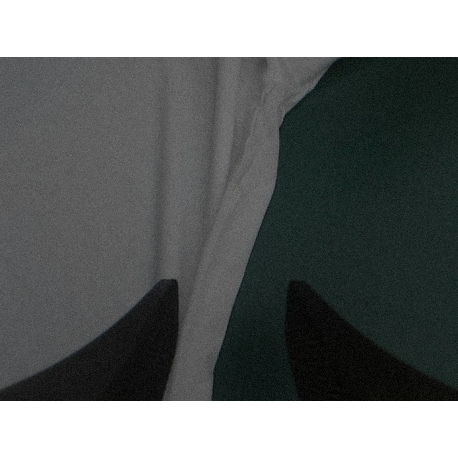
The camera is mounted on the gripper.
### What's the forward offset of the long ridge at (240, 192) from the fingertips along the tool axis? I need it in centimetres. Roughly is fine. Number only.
19

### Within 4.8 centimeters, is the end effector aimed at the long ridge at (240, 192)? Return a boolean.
true

